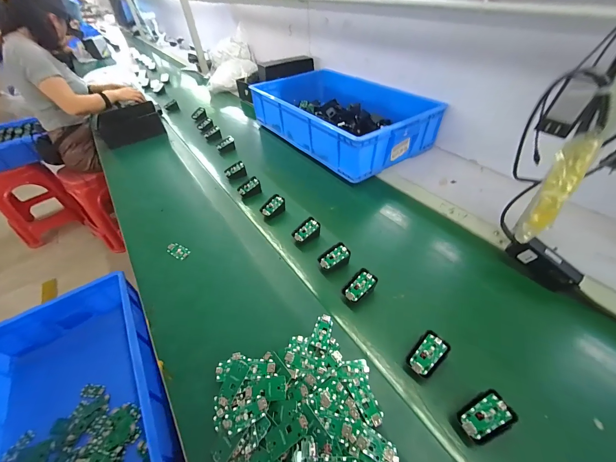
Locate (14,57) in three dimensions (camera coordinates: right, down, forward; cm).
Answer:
(-123.0, -72.7, 111.7)

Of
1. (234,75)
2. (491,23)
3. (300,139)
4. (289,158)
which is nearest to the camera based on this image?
(491,23)

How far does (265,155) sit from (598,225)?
107.3 centimetres

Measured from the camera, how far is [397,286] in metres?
0.81

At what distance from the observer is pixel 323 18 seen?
1.10 m

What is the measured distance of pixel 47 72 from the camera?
115.7cm

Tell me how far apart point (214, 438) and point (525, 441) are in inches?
26.24

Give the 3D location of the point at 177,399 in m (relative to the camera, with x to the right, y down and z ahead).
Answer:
(-0.212, 0.274, 0.434)

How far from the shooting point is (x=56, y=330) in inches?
32.10

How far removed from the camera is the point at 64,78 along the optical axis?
121.6cm

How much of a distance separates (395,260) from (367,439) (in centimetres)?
51.7

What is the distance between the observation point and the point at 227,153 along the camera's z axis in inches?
39.74

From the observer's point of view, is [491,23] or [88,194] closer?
[491,23]

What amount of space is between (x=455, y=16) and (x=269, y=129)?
2.300 ft

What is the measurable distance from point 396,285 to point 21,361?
1.13 meters

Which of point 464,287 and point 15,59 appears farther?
point 15,59

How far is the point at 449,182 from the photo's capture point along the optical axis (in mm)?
786

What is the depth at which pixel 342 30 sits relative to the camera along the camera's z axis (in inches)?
42.62

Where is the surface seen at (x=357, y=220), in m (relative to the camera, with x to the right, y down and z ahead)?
(0.167, -0.035, 0.892)

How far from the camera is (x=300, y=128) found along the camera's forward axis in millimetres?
912

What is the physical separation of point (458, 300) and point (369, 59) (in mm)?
961

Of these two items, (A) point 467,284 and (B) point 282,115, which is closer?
(A) point 467,284

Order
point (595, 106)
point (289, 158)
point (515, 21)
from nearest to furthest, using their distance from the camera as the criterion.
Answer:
point (595, 106) < point (515, 21) < point (289, 158)
